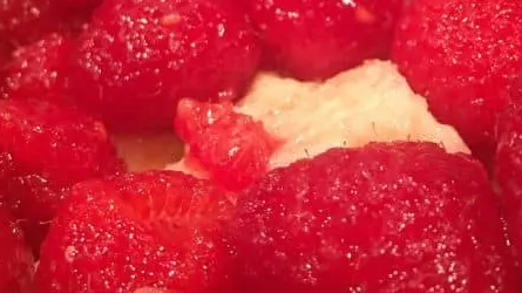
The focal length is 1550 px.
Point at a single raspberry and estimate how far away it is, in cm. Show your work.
Location: (137, 237)
Edges: (41, 249), (222, 225)
Apparent span = √((222 − 41)² + (249 − 225)²) = 183 px
Actual span ≈ 1.8 cm
Depth = focal length × actual span / apparent span = 1550 × 1.8 / 183 = 15.2 cm
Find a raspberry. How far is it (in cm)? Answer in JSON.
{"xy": [472, 43], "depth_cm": 17.2}
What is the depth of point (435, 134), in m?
0.167
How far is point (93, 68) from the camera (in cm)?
17.9
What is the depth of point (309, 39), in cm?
18.2
